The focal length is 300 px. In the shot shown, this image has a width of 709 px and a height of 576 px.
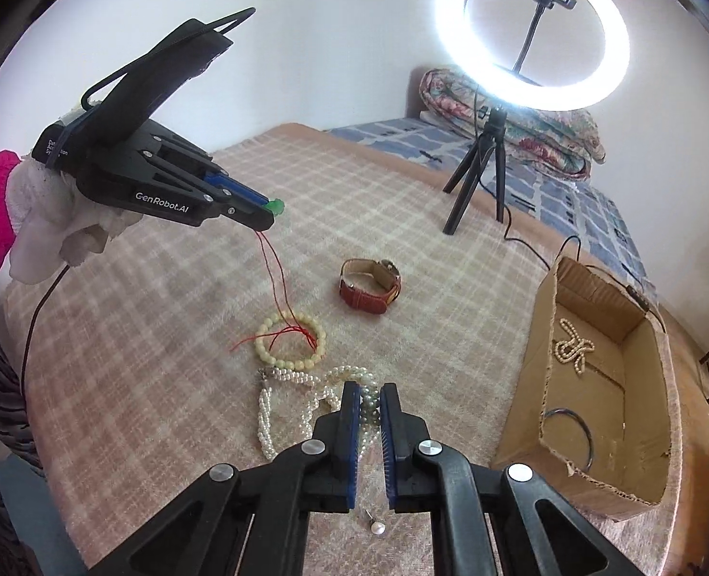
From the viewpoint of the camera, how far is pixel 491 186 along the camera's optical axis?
630mm

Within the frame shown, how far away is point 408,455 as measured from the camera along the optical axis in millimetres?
76

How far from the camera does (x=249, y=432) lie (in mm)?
181

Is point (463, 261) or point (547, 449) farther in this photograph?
point (463, 261)

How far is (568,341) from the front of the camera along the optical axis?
0.26 metres

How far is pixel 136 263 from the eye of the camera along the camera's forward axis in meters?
0.28

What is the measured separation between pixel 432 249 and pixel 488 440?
0.775 feet

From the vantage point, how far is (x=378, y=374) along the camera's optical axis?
0.23m

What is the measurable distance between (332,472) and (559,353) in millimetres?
291

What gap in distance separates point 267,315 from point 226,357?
0.06 metres

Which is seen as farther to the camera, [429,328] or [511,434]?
[429,328]

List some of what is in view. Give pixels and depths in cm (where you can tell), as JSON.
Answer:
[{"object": "cardboard box", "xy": [525, 411], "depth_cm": 17.1}, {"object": "slippery pearl necklace", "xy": [285, 401]}, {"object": "bead bracelet", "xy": [290, 341]}]

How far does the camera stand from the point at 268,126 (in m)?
0.62

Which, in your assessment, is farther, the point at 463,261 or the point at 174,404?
the point at 463,261

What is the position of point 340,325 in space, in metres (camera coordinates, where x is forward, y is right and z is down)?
(0.257, -0.012, 0.033)

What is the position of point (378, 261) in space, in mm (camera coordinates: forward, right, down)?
(325, 26, -29)

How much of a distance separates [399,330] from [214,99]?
56.9 centimetres

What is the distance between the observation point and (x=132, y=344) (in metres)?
0.21
